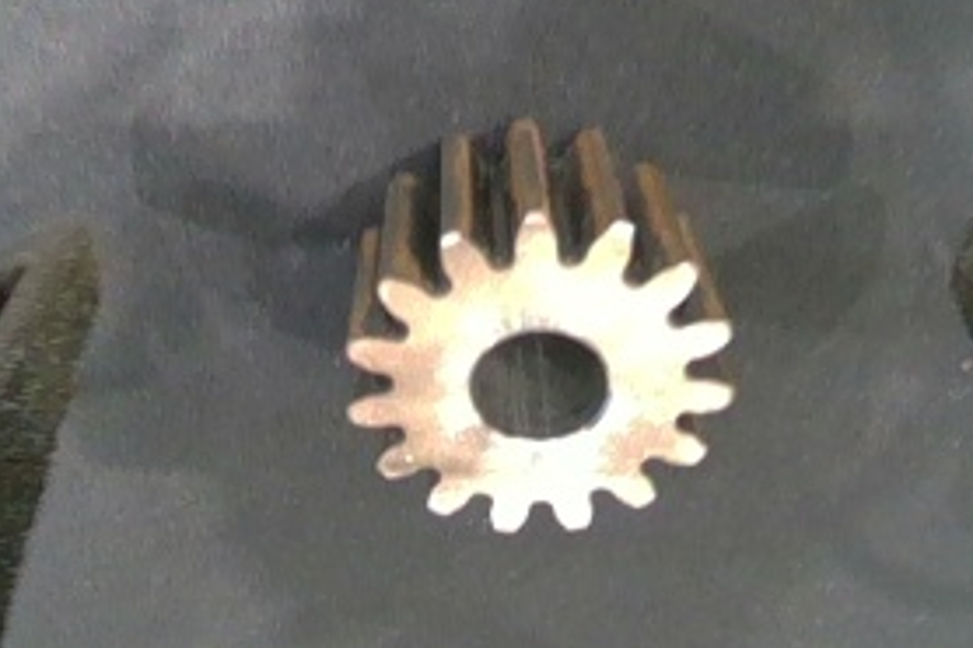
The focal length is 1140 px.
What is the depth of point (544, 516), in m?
0.169
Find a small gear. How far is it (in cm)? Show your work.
Location: (540, 320)
Edges: (527, 120), (547, 505)
Span in the image = √((547 - 527)² + (505 - 120)²) = 386 px
Real span ≈ 4.4 cm
Distance from the camera = focal length × real span / span in the image = 1140 × 4.4 / 386 = 13.0 cm
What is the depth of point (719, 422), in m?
0.159
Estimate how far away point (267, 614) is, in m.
0.181
